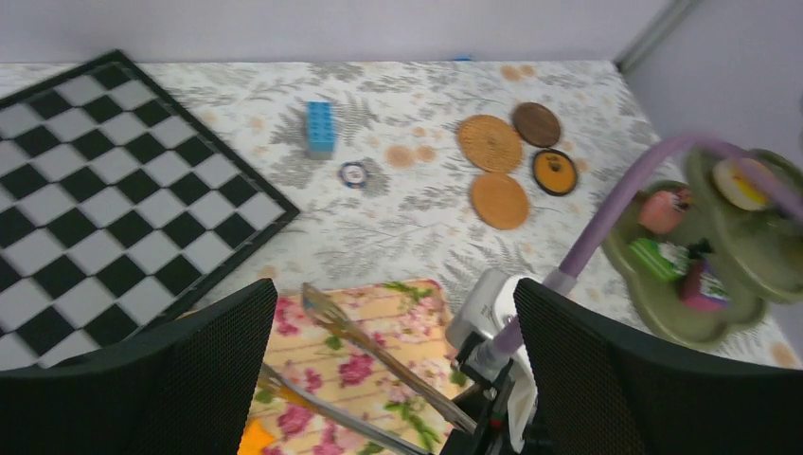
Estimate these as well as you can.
With the least rotation, the arm should get the checkerboard at x=103, y=190 off the edge of the image. Should the camera yaw right or left? Format: JSON
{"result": "right"}
Which side of centre would the checkerboard at x=103, y=190 appear on in a copy of this photo wrongly mirrored left-to-right once, left or right? Format: JSON
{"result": "right"}
